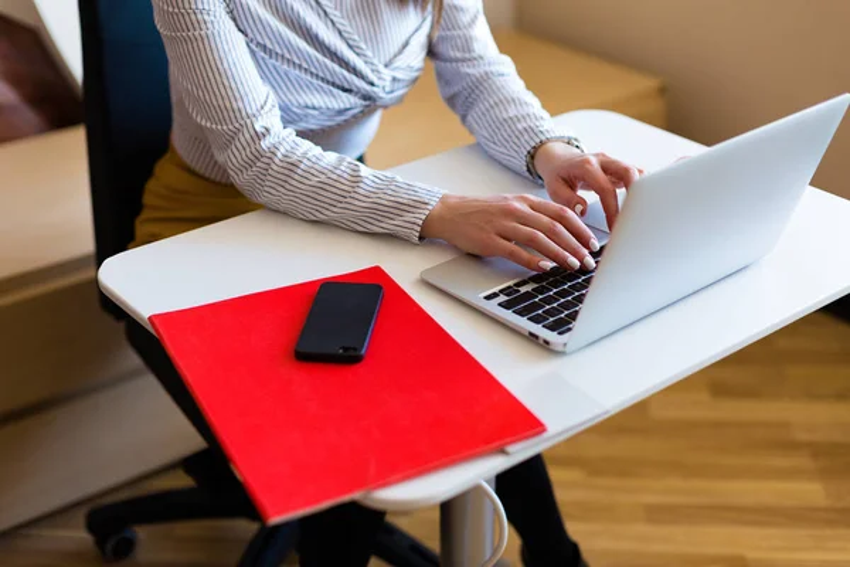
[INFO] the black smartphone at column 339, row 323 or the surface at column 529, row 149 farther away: surface at column 529, row 149
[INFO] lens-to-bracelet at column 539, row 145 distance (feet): 5.5
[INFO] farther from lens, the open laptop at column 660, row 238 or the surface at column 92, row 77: surface at column 92, row 77
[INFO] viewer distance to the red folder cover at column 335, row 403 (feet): 4.2
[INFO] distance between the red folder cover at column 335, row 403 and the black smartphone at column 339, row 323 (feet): 0.3
